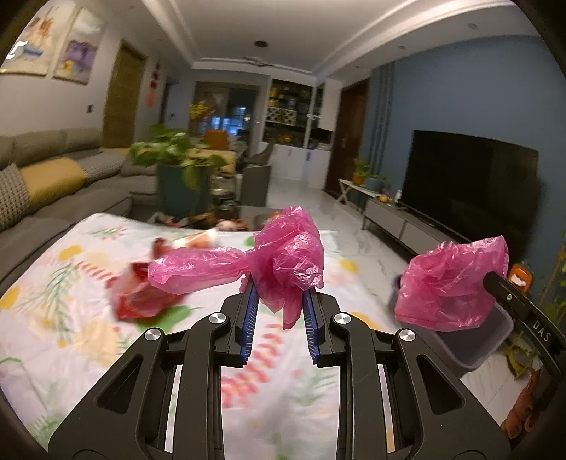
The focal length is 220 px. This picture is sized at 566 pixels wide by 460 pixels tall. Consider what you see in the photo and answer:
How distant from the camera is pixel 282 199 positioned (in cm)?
316.3

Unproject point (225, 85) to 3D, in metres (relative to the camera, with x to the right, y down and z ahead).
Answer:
(-1.248, -3.193, 3.960)

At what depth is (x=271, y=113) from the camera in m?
4.39

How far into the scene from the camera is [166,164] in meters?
0.50

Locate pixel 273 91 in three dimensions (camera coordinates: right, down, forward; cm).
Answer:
(-17.3, -307.7, 418.7)

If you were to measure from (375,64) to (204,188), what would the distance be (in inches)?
137.46

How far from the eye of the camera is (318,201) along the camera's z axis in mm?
3423

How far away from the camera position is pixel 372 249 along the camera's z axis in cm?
192.2

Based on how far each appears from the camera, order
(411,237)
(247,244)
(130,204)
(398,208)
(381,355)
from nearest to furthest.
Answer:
(381,355) < (247,244) < (130,204) < (411,237) < (398,208)

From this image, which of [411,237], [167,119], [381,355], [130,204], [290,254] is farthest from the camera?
[167,119]

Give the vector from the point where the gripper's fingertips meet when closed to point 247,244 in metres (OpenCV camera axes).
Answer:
(-0.072, 0.001, 0.329)

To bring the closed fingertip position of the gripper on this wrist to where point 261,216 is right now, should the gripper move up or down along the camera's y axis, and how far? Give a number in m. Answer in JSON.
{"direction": "up", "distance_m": 0.085}

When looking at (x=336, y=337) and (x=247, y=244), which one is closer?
(x=336, y=337)

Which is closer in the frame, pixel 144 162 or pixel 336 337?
pixel 336 337

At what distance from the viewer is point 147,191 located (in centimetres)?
132.6

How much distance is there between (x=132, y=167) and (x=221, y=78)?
354.8cm

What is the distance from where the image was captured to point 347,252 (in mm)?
1820

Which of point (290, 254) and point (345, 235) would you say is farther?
point (345, 235)

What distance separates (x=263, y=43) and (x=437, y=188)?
3.49m

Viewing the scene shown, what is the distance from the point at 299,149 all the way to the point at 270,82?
1.73 metres

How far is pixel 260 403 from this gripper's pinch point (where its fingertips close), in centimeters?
13.6

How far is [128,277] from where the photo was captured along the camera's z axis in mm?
227

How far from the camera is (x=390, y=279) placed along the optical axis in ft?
4.75

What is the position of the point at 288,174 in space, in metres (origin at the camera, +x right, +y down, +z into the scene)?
(0.158, -1.230, 4.873)

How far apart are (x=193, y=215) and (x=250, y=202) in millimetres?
1583

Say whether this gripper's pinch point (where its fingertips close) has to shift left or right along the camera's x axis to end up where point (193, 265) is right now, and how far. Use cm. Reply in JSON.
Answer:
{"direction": "left", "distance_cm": 4.8}

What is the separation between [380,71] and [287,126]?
2541 mm
